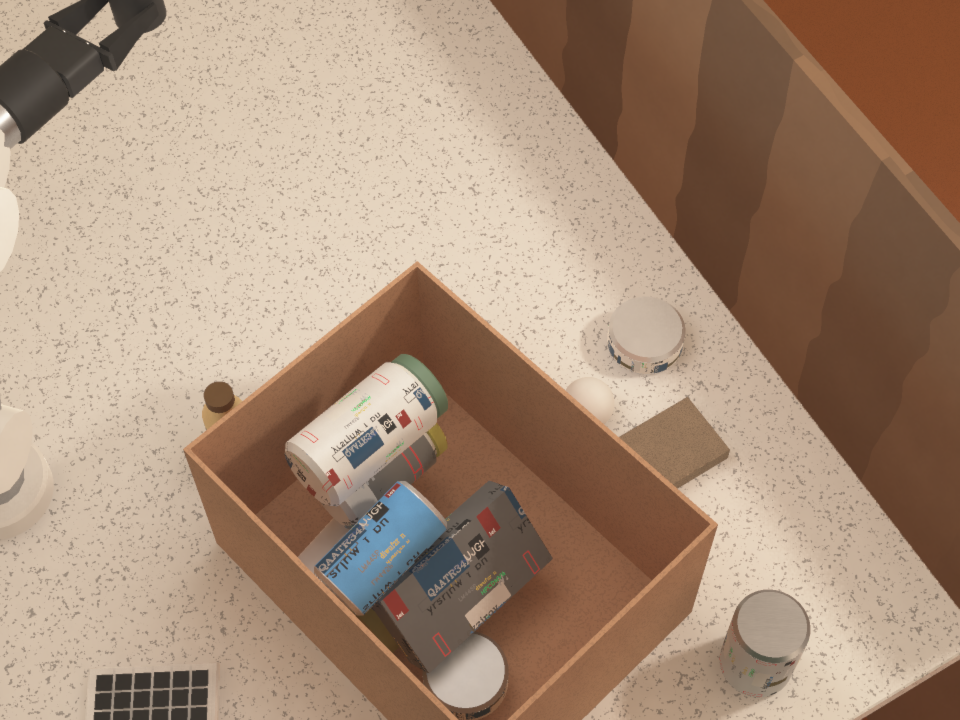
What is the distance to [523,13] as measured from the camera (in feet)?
7.581

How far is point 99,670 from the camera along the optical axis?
1630 mm

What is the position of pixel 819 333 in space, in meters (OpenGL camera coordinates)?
(0.402, 0.031, -1.932)

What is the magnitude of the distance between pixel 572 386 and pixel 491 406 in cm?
9.6

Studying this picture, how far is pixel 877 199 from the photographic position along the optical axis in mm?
1675

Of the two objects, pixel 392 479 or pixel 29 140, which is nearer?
pixel 392 479

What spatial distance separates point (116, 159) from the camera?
1962mm

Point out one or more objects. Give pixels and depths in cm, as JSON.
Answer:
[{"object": "box", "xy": [678, 443], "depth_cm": 174.5}]

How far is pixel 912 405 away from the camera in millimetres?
1807

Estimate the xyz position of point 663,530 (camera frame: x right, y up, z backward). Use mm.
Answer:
(177, -165, -1578)

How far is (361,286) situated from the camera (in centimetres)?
187.2

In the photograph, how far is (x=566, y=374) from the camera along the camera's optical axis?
5.950 ft

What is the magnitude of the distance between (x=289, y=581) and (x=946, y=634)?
67.0 centimetres

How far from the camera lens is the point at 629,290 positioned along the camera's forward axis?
6.128 ft

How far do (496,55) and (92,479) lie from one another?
2.398 feet

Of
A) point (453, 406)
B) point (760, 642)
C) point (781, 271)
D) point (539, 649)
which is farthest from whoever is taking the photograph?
point (781, 271)

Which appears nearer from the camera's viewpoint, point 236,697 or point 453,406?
point 236,697

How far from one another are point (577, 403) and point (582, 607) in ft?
0.816
